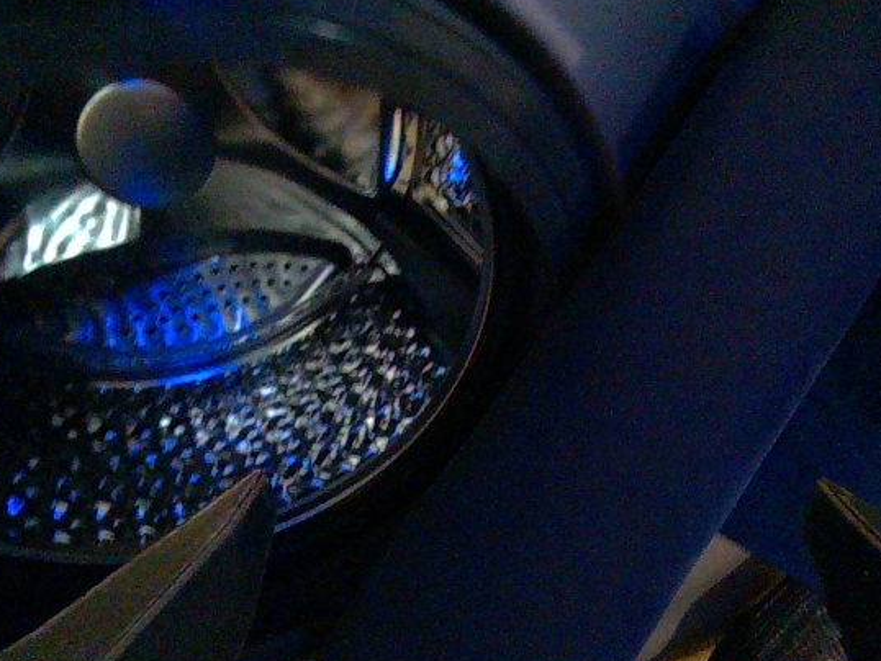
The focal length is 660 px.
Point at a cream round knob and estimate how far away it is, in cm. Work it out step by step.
Location: (143, 138)
Opposite edges: (113, 197), (175, 93)
Span in the image = √((175 - 113)² + (197 - 93)²) = 121 px
Real span ≈ 10.5 cm
Depth = focal length · real span / span in the image = 660 · 10.5 / 121 = 57.3 cm
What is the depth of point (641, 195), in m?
0.28
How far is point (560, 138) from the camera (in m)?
0.27
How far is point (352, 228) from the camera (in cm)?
71.6
